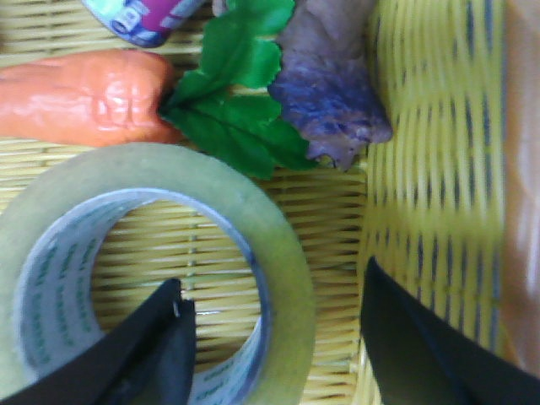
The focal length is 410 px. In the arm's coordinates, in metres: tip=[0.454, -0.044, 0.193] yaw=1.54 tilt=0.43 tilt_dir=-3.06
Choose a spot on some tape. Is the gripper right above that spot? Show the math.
Tape: at (287, 278)
Spot straight below the gripper: (280, 297)
Gap right in the picture ~ 0.003 m
Gap up in the picture ~ 0.005 m
Picture right, in the arm's axes = (cos(yaw), sin(yaw)) = (cos(1.54), sin(1.54)) = (0.031, 1.000)
Picture up, in the arm's axes = (-sin(yaw), cos(yaw)) = (-1.000, 0.031)
Move = gap right * picture right + gap up * picture up = 0.003 * (0.031, 1.000) + 0.005 * (-1.000, 0.031) = (-0.005, 0.003) m
Target = tip + move = (0.454, -0.044) + (-0.005, 0.003) = (0.449, -0.041) m
Distance to move = sqrt((-0.005)**2 + 0.003**2) = 0.006 m
Lined up (within 0.02 m)? 0.006 < 0.02, so yes
